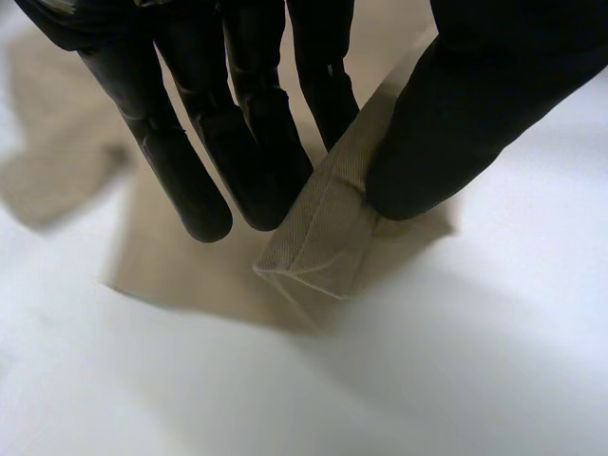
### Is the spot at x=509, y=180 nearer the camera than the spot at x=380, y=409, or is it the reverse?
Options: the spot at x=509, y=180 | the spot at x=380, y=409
the spot at x=380, y=409

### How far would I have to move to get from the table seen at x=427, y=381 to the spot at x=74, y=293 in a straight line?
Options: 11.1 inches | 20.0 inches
11.1 inches

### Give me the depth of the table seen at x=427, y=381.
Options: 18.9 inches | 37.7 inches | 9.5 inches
9.5 inches

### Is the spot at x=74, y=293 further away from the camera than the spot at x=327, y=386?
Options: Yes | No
Yes

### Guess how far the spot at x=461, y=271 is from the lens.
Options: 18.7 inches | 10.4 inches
10.4 inches

